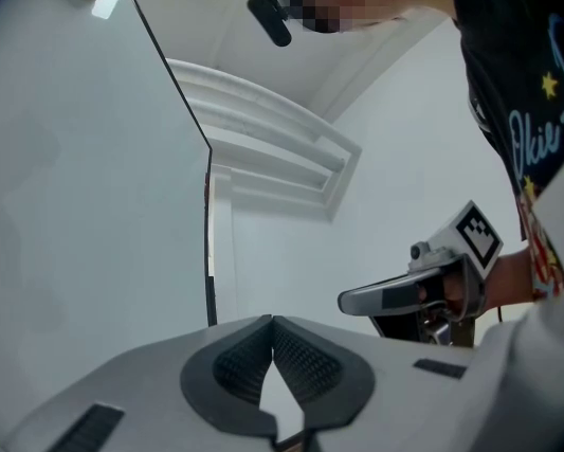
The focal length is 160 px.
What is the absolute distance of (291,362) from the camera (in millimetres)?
77

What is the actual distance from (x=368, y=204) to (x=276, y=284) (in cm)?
87.1

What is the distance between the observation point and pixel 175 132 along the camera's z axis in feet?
1.262

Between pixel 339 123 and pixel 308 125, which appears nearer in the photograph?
pixel 308 125

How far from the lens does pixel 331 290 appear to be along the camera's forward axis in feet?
3.699

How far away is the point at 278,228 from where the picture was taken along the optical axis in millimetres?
1098

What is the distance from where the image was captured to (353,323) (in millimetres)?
1068

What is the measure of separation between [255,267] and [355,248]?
2.555 feet

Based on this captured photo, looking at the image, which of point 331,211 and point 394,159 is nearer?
point 394,159

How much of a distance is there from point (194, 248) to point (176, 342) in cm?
41.9

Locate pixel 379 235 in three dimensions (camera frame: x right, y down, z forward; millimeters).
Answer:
(675, 59, 1022)

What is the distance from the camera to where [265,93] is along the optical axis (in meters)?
0.723

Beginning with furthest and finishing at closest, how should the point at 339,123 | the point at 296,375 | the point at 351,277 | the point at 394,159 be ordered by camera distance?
the point at 339,123 → the point at 351,277 → the point at 394,159 → the point at 296,375

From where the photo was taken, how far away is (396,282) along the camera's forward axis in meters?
0.121

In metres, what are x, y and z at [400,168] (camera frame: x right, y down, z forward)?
(0.790, -0.388, 0.917)

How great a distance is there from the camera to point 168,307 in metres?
0.267

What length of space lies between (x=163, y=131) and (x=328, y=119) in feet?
5.744

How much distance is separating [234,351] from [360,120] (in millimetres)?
1676

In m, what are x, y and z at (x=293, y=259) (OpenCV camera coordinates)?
(0.079, 0.228, 1.055)

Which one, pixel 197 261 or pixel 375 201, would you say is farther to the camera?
pixel 375 201

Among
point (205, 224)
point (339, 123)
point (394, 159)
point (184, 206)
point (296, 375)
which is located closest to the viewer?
point (296, 375)

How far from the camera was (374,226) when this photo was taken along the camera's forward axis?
1065 mm

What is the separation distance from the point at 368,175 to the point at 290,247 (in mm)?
812
